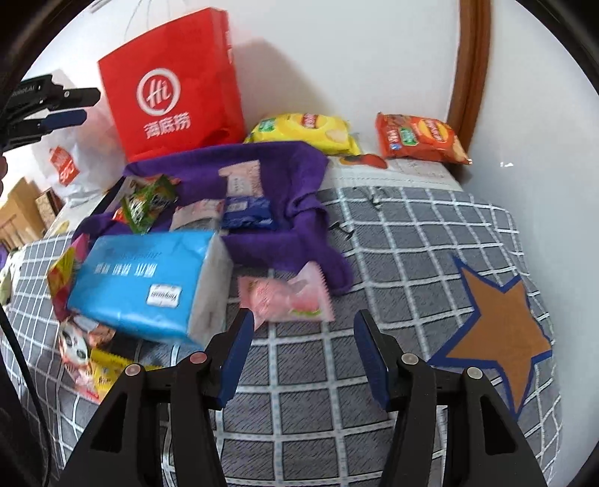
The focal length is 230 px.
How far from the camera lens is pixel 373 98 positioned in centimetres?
38.5

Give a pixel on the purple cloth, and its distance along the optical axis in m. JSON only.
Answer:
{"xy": [285, 165], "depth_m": 0.315}

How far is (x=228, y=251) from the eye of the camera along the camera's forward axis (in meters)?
0.197

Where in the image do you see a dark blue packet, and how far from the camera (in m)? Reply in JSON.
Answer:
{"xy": [248, 212], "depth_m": 0.236}

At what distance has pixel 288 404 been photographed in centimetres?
14.0

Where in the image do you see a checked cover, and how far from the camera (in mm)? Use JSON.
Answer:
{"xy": [411, 232], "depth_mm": 239}

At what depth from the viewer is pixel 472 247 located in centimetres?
22.5

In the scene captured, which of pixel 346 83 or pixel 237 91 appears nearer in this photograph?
pixel 237 91

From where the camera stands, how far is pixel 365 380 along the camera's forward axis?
0.486 feet

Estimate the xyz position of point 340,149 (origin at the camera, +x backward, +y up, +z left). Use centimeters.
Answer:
(-33.9, 16.9, -5.9)

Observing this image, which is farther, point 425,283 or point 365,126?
point 365,126

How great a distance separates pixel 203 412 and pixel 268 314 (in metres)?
0.117

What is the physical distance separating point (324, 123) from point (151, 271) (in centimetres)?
35.3

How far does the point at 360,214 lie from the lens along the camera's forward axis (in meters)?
0.253

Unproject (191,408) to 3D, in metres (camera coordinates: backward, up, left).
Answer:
(-0.050, -0.044, 0.032)

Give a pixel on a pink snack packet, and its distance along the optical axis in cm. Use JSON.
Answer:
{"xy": [287, 295], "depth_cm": 17.3}

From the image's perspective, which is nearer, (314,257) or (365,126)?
(314,257)

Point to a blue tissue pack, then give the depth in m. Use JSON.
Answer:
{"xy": [149, 284], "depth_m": 0.136}

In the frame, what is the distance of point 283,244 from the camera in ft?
0.622

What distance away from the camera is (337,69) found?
0.341 m

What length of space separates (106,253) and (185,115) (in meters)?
0.254

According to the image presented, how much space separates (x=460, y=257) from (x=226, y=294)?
9.68 inches
